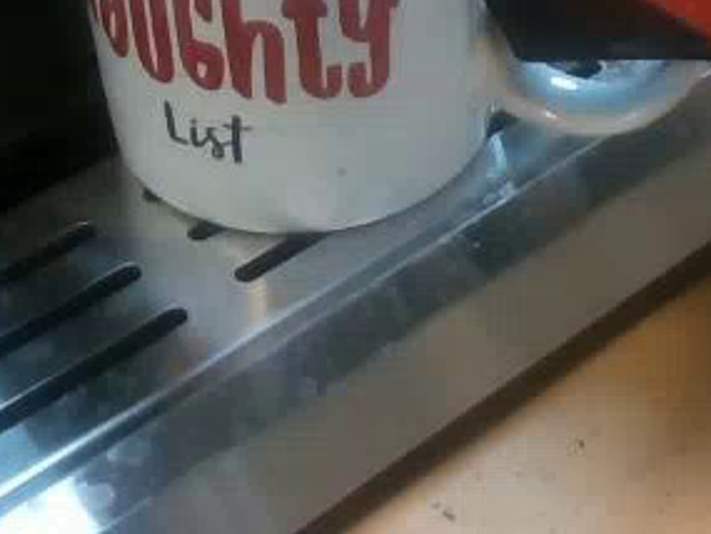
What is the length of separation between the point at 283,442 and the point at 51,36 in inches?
4.90

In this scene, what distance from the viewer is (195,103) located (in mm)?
267

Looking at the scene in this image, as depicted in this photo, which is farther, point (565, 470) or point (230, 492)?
point (565, 470)

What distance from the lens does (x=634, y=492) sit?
0.31m

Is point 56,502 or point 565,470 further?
point 565,470

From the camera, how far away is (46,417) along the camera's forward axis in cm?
25.9

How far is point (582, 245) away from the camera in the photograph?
0.986 feet

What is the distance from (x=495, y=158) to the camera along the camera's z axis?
0.30m

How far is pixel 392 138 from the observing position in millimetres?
278

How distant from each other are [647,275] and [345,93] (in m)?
0.09

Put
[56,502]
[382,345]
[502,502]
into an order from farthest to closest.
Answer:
1. [502,502]
2. [382,345]
3. [56,502]

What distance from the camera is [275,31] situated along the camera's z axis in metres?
0.25

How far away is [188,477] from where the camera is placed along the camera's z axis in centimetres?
25.5

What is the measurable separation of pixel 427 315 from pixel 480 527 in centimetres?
5.0

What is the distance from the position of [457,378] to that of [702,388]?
0.213 ft

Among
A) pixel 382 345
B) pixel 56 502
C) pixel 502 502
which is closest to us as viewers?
pixel 56 502

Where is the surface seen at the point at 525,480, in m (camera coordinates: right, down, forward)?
(0.034, 0.043, 0.312)

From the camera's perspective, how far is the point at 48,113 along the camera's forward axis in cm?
32.1

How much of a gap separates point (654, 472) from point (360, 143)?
0.10 m

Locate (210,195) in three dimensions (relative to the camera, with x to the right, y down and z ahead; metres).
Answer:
(-0.027, -0.013, 0.283)

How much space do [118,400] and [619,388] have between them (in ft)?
0.39

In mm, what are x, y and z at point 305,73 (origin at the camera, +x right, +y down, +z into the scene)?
(-9, -33, 260)

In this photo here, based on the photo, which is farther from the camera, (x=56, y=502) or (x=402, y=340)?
(x=402, y=340)
